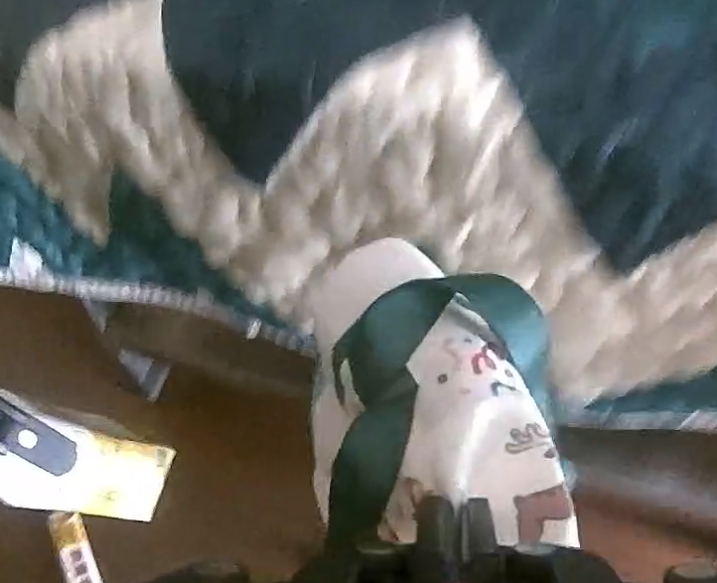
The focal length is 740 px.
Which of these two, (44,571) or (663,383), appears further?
(44,571)

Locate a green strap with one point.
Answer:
(412,362)

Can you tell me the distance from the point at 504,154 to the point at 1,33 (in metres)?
0.247

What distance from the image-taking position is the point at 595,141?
0.237 meters

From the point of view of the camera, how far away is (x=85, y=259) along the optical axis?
435 mm

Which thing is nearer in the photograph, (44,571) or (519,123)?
(519,123)

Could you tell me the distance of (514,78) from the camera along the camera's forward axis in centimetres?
25.2

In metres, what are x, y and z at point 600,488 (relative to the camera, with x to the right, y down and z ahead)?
(0.153, 0.125, 0.441)

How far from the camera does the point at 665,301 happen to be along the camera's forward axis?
0.863 ft

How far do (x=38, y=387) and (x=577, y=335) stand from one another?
54.3cm

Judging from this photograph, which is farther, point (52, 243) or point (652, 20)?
point (52, 243)

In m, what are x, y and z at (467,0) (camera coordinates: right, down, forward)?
(0.041, -0.119, 0.283)

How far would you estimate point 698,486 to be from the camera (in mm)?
422

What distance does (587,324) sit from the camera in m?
0.291

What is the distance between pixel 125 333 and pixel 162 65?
29.7 cm

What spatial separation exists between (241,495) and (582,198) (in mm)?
422

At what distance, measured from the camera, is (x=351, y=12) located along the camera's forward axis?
0.932 feet

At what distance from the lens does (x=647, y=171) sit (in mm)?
232
